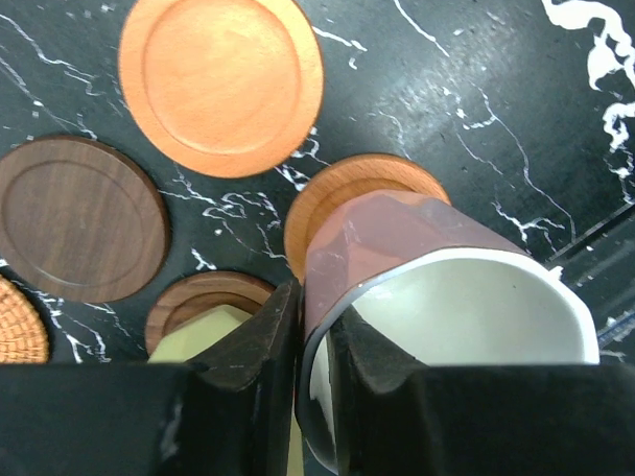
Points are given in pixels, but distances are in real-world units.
[request] I want to know how far the spot at (244, 39) is from the spot at (284, 349).
[reply] roughly 140 mm
[request] Which has the larger depth value, the spot at (204, 47) or the spot at (356, 295)?
[reply] The spot at (204, 47) is deeper.
[request] I'd like the distance from the camera to the spot at (284, 349).
[reply] Roughly 92 mm.
[request] The spot at (171, 84) is how far from the camera?
[reply] Looks like 181 mm.
[request] What's the range from the camera to the spot at (51, 264)?
[reply] About 211 mm.
[request] What distance separates the spot at (244, 39) from the camera?
[reply] It's about 175 mm away.
[request] Work out how far the spot at (37, 350) is from the camera's viewpoint.
[reply] About 232 mm.
